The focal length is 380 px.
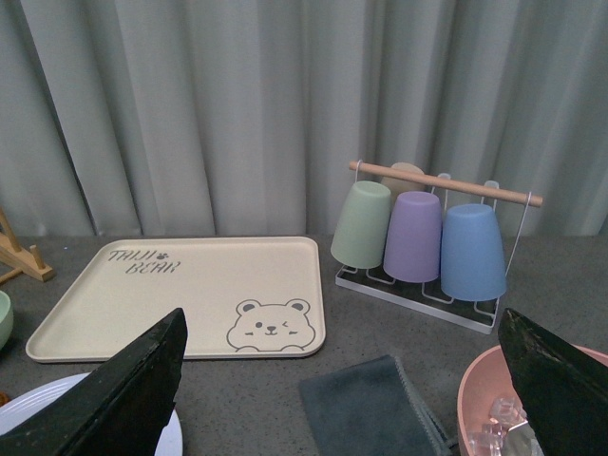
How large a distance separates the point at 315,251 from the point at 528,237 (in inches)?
16.18

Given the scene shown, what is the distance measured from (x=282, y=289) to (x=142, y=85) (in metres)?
0.37

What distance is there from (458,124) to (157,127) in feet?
1.66

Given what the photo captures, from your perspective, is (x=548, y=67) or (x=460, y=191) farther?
(x=548, y=67)

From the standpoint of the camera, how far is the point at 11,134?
0.61m

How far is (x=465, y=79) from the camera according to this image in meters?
0.62

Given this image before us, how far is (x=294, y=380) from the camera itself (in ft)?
1.42

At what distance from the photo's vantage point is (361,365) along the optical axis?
44.0cm

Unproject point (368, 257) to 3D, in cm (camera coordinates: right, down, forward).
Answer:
(8.8, 3.5, 52.8)

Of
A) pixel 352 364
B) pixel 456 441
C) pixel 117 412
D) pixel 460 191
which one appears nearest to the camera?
pixel 117 412

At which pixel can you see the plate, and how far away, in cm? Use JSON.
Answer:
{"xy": [169, 440], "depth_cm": 34.1}

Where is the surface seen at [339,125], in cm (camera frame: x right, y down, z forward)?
(5.9, -18.0, 63.6)

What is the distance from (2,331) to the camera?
0.46m

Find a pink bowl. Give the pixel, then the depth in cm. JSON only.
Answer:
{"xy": [475, 400], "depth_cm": 34.4}

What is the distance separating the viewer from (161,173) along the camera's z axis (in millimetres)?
647

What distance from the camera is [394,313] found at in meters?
0.53

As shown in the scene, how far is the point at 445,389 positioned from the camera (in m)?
0.42

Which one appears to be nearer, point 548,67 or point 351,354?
point 351,354

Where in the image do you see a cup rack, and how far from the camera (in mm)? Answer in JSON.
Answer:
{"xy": [461, 183], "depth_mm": 492}

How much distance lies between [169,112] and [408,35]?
1.288 ft
